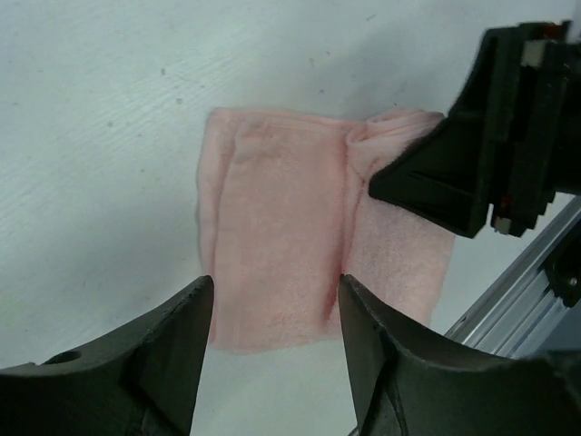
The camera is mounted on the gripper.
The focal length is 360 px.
the spot at [301, 226] z-depth	26 cm.
the spot at [96, 243] observed depth	20 cm.
depth reading for the spot at [221, 386]	25 cm.
the spot at [545, 163] range from camera	15 cm.
depth of the spot at [417, 417]	6 cm.
depth at the spot at [43, 271]	19 cm.
